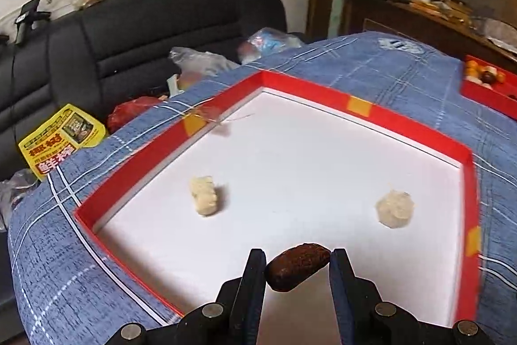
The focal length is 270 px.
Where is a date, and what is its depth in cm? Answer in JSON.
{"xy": [298, 267], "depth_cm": 11.5}
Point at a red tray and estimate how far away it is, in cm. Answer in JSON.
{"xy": [471, 184], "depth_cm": 21.9}
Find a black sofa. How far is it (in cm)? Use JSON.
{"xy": [113, 42], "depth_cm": 73.2}
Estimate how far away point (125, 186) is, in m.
0.185
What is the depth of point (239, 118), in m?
0.278
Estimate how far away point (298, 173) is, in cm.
22.9
